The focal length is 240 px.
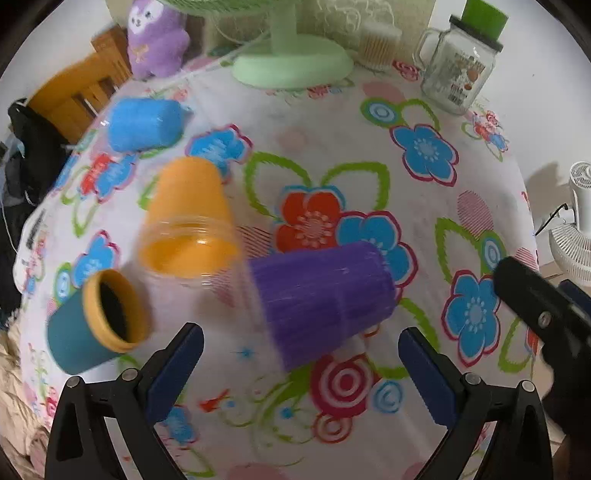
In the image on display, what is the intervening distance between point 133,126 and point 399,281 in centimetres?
28.8

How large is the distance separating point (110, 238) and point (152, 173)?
8.2cm

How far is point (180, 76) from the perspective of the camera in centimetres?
28.3

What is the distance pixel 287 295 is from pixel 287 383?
0.09m

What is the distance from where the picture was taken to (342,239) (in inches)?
7.03

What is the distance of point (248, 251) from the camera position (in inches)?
6.95

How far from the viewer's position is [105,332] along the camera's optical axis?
0.352ft

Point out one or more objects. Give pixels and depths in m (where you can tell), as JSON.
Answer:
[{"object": "blue cup", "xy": [143, 123], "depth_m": 0.180}, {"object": "orange cup", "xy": [188, 220], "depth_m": 0.116}, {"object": "purple ribbed cup", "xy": [324, 301], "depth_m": 0.104}, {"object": "purple plush toy", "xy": [156, 33]}]

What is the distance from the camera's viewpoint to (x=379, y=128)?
0.22 m

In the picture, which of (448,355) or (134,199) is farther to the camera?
(134,199)

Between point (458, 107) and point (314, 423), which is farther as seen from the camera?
point (458, 107)

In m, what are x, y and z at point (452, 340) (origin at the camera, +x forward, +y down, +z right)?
(0.147, 0.080, 0.128)

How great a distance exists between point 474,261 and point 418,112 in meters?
0.19

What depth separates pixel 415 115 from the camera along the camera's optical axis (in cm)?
23.1

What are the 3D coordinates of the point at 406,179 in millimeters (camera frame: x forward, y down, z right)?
(197, -58, 103)

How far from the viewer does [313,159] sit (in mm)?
205

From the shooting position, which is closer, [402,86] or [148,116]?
[148,116]

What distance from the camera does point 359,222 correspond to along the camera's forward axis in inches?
7.21
